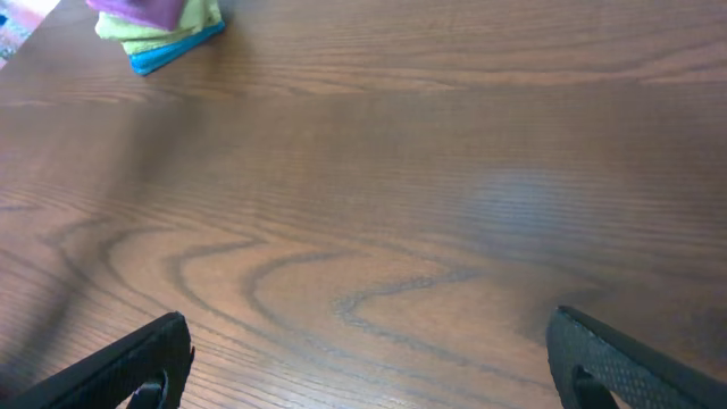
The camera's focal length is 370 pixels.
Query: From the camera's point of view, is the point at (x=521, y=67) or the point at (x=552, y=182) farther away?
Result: The point at (x=521, y=67)
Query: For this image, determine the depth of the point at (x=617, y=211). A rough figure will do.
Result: Around 26 cm
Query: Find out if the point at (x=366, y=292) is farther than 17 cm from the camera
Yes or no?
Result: Yes
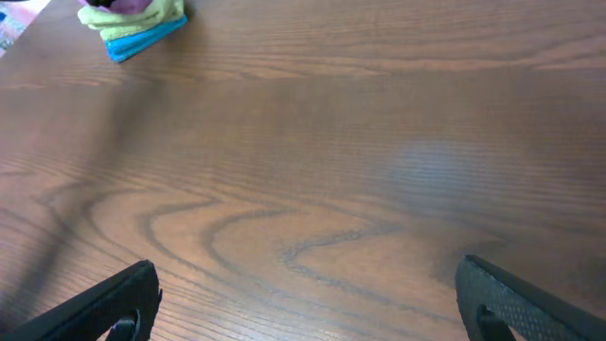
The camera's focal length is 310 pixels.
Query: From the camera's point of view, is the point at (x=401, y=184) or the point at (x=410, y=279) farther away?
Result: The point at (x=401, y=184)
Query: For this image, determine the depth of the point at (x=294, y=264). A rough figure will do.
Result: Around 29 cm
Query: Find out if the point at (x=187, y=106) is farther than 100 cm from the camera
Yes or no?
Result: No
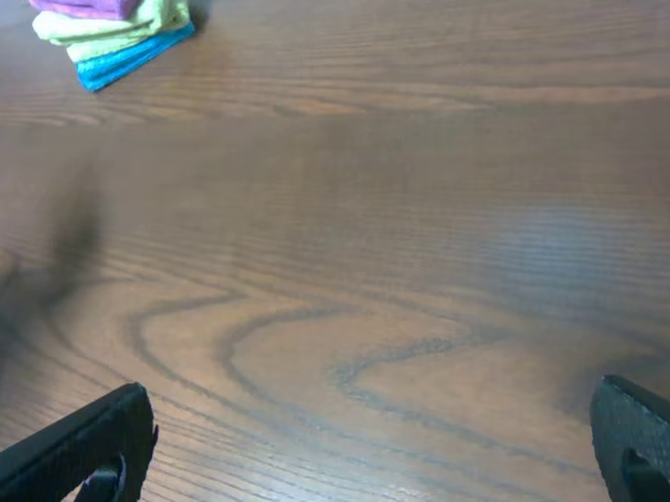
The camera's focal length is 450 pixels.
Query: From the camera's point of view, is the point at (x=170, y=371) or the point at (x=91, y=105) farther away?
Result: The point at (x=91, y=105)
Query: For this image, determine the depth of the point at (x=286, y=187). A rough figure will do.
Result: Around 39 cm
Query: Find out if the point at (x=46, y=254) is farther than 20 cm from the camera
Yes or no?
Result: Yes
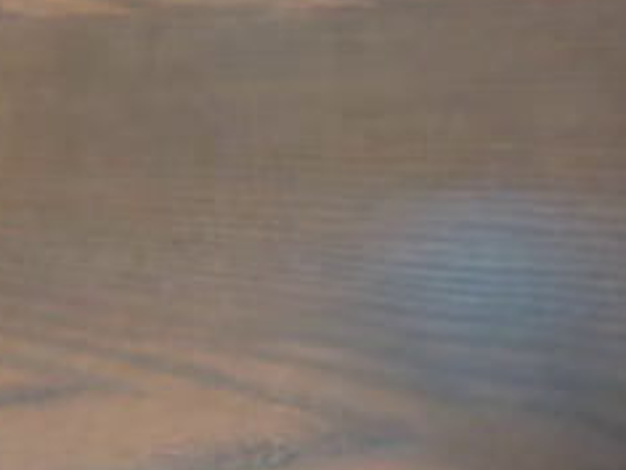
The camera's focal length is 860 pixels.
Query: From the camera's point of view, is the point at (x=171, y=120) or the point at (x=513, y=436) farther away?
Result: The point at (x=171, y=120)
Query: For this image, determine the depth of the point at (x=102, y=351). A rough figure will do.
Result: Around 31 cm
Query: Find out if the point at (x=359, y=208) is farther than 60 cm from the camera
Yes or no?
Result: No
